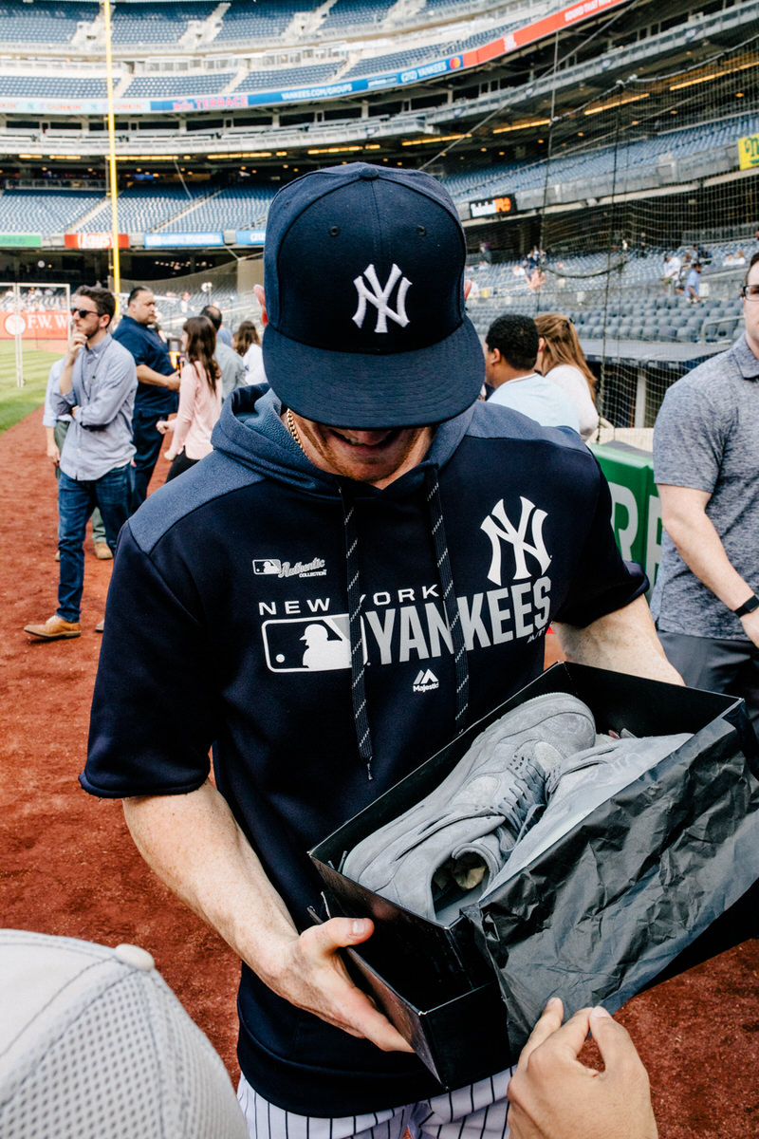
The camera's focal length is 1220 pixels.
Q1. How much distance lies between the navy yankees cap at (368, 300) and the navy hoodie at (291, 639), point to point?
(1) 324 millimetres
(2) 156 millimetres
(3) 36 millimetres
(4) 75 millimetres
A1. (1)

Q2. How much distance lies between the point at (383, 252) and the gray sneaker at (473, 811), point to point?
(1) 1008 millimetres
(2) 476 millimetres
A2. (2)

Q3. How much distance lies between the point at (641, 822) and the point at (250, 432), point to point?
(1) 230 millimetres
(2) 743 millimetres
(3) 503 millimetres
(4) 340 millimetres
A3. (3)

Q4. Camera distance of the point at (383, 252)?
(1) 2105 millimetres
(2) 1010 millimetres
A4. (2)

Q5. Of the two, the navy hoodie and the point at (641, 822), which is closest to the camera?
(1) the point at (641, 822)
(2) the navy hoodie
A5. (1)

